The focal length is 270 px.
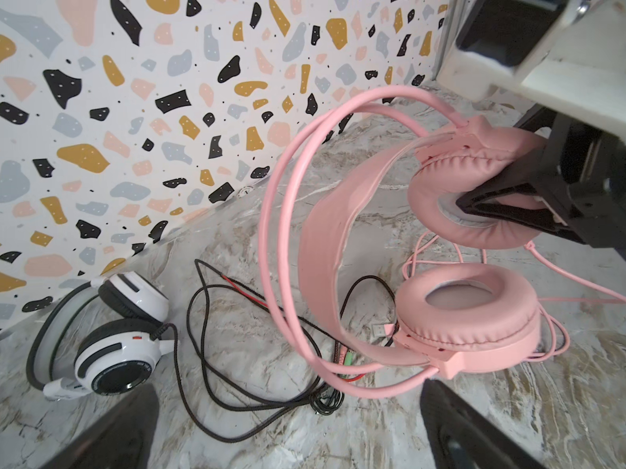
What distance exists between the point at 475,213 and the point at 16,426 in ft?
2.08

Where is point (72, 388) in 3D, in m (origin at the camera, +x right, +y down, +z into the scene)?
(-0.329, 0.197, 0.326)

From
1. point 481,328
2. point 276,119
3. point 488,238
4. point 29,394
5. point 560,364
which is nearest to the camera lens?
point 481,328

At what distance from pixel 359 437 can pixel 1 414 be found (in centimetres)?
52.6

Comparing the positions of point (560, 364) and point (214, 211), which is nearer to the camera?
point (560, 364)

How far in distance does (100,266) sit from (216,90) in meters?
0.39

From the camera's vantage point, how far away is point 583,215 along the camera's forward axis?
0.510 feet

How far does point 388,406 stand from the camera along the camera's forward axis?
0.32m

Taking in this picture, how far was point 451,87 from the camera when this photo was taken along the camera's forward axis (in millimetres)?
150

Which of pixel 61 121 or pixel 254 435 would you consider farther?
pixel 61 121

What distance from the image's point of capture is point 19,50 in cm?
29.6

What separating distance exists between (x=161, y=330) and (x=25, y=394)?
0.26 metres

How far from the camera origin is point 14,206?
36.2cm

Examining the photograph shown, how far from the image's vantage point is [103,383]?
0.981ft

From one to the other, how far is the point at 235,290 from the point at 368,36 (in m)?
0.56

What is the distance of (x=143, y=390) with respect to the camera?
0.267ft

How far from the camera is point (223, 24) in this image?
41.7 centimetres

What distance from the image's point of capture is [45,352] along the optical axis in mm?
379

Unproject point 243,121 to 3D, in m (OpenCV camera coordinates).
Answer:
(-0.140, -0.206, 0.524)

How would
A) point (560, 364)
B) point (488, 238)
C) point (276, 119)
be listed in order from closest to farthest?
point (488, 238) < point (560, 364) < point (276, 119)

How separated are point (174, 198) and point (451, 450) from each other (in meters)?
0.56

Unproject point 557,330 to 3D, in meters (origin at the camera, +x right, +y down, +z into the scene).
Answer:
(0.309, 0.115, 0.361)
